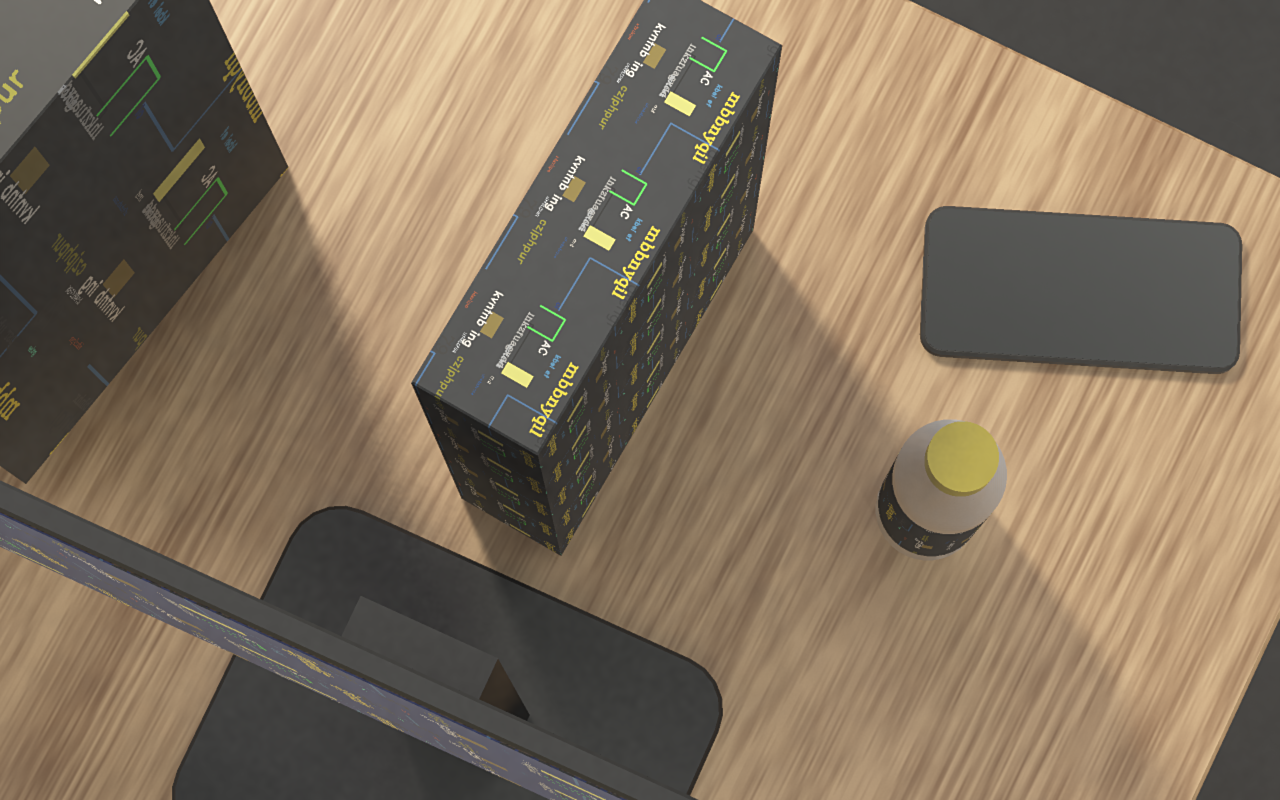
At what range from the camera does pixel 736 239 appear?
4.017 feet

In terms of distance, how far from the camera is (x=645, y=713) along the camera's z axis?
122.1cm

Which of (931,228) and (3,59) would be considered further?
(931,228)

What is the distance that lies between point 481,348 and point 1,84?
20.3cm

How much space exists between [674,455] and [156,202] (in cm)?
27.3

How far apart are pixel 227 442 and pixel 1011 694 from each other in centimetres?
38.8

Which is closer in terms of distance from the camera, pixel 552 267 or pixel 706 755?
pixel 552 267

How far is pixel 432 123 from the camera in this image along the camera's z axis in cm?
128.6

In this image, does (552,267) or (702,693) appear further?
(702,693)

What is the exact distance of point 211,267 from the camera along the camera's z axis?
1272 millimetres

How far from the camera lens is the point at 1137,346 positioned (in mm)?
1256

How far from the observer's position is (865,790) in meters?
1.224

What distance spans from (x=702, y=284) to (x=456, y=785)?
0.256 meters

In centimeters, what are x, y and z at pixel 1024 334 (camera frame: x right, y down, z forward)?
(18.3, -3.1, 125.7)

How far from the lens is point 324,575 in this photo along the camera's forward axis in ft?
4.047

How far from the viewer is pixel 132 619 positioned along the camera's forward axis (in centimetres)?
124.0

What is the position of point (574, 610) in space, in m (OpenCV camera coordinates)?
(-0.030, 0.098, 1.230)
